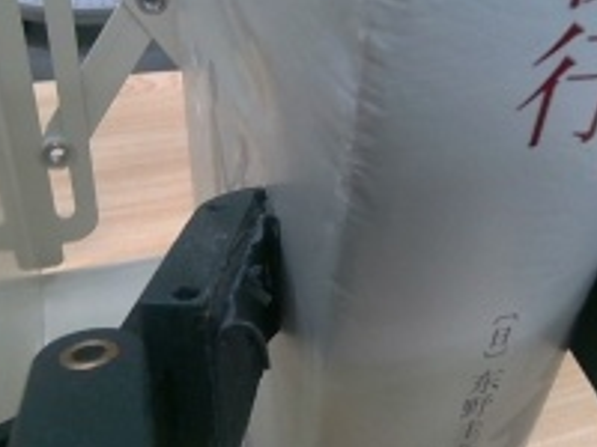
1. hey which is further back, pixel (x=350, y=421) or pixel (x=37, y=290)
Pixel (x=37, y=290)
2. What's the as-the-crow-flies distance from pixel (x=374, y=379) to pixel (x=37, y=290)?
7.1 inches
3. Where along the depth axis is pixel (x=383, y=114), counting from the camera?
2.3 inches
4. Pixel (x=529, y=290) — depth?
2.9 inches
